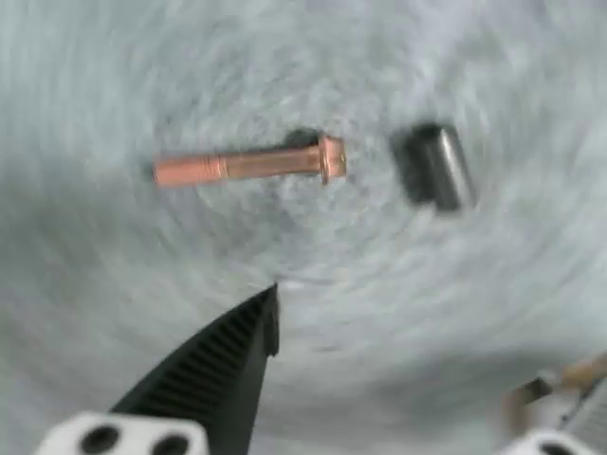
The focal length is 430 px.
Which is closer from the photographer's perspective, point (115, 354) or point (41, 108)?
point (41, 108)

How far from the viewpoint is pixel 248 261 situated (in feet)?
0.606

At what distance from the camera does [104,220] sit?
0.172 meters

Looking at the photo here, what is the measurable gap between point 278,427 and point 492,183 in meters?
0.165

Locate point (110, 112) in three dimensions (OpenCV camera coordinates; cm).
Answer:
(-6.9, -4.0, 15.3)

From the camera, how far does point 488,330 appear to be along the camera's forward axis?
8.33 inches

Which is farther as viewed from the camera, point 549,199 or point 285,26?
point 549,199

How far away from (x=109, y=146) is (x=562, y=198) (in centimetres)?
18.3

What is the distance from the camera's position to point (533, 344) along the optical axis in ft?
0.714

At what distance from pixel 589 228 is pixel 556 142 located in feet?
0.157

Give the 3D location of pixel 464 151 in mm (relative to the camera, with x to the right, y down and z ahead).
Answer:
(62, -29, 167)

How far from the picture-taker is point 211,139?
0.524 ft

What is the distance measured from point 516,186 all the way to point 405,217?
0.152 ft

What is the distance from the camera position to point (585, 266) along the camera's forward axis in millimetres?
198

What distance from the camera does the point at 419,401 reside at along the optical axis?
0.231m

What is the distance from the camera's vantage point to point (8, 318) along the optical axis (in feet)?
0.613

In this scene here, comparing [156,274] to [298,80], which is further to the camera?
[156,274]

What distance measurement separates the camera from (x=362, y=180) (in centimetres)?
17.1

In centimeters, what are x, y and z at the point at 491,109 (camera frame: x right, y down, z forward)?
(7.0, -4.3, 16.0)

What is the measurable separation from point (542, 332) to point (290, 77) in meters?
0.175

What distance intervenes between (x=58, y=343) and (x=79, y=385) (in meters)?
0.026
